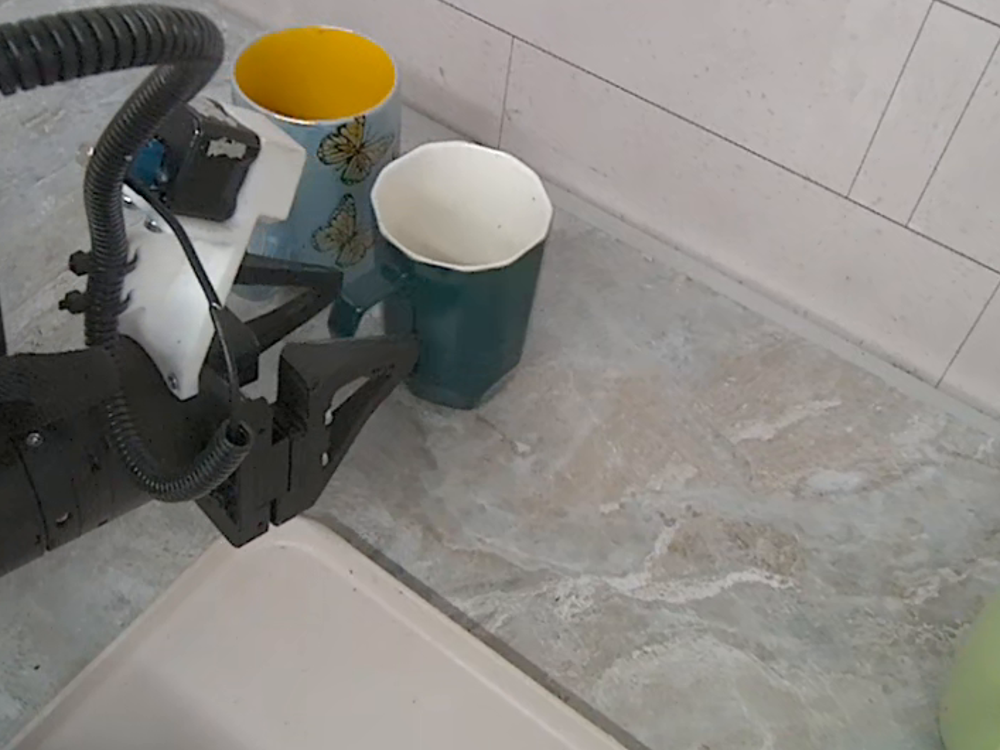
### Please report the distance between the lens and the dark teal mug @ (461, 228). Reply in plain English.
Maybe 48.3 centimetres.

